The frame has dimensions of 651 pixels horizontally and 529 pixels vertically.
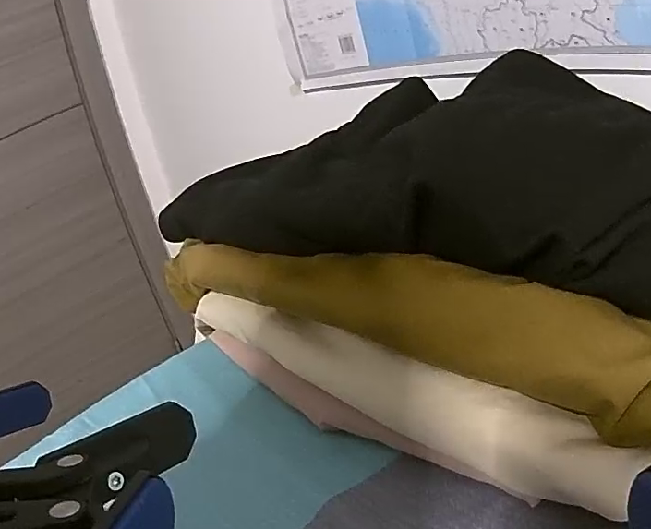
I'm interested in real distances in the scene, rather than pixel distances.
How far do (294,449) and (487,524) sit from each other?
0.399 feet

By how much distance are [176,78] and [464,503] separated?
98.1 centimetres

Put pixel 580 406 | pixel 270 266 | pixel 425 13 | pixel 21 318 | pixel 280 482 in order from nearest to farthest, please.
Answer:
pixel 580 406
pixel 280 482
pixel 270 266
pixel 425 13
pixel 21 318

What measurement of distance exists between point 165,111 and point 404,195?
3.312ft

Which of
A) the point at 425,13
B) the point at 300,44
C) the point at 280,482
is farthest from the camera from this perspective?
the point at 300,44

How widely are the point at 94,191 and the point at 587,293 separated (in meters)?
1.252

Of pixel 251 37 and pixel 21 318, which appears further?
pixel 21 318

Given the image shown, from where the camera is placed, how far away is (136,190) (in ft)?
4.291

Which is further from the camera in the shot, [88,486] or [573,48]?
[573,48]

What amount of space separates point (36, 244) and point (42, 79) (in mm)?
375

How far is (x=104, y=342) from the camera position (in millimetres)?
1338

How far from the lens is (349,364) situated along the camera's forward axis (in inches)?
10.78

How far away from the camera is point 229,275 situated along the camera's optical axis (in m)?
0.370

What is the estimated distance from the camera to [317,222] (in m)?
0.304

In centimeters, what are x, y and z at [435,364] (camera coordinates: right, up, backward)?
(4.7, -4.2, -23.7)

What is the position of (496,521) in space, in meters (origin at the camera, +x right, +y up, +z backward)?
(0.072, -0.111, -0.220)

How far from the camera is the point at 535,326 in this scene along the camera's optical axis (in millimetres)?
206

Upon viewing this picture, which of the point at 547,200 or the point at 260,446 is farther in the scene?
the point at 260,446

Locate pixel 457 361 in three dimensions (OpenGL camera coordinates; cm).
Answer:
(5.4, -4.0, -22.7)

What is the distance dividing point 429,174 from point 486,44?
0.276m

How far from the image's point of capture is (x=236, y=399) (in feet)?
1.190

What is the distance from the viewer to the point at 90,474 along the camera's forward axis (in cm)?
11.9

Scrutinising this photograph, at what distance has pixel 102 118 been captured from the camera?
1.232 meters
